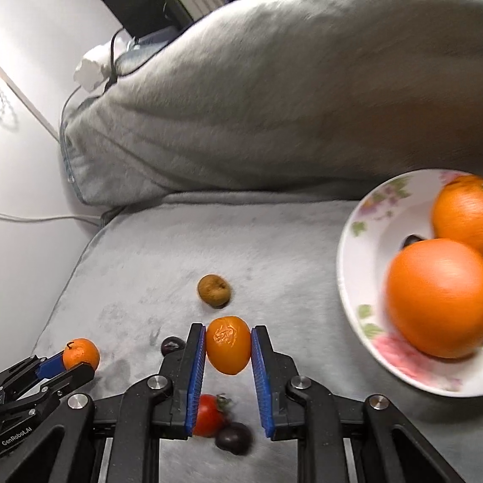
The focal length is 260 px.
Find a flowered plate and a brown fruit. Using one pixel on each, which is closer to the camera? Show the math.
Flowered plate: at (395, 210), depth ≈ 17.2 cm
Brown fruit: at (212, 287), depth ≈ 21.9 cm
Compare the depths: 17.2 < 21.9
Answer: flowered plate
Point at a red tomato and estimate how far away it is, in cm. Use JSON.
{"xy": [210, 422], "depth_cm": 15.3}
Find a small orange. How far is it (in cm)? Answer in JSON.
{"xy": [228, 336], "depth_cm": 11.8}
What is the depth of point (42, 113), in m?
0.320
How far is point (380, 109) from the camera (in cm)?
13.3
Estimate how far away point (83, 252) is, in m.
0.433
